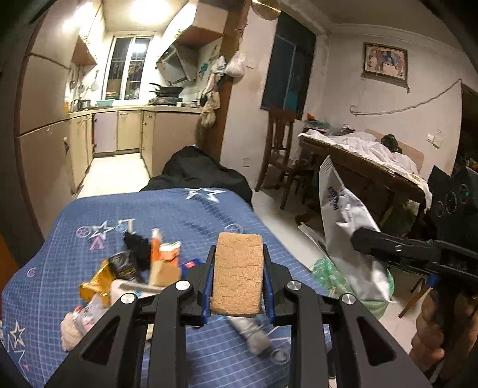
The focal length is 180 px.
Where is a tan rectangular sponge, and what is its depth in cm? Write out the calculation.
Position in the image: (239, 253)
Edges: (213, 272), (262, 276)
Size in the image = √((262 − 213)² + (276 − 272)²) = 49 px
Physical size ≈ 2.8 cm
Distance from the camera = focal length × physical size ÷ size in the image = 180 × 2.8 ÷ 49 = 10.3 cm
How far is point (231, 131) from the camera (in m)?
1.53
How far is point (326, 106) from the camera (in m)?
1.91
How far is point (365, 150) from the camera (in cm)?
102.1
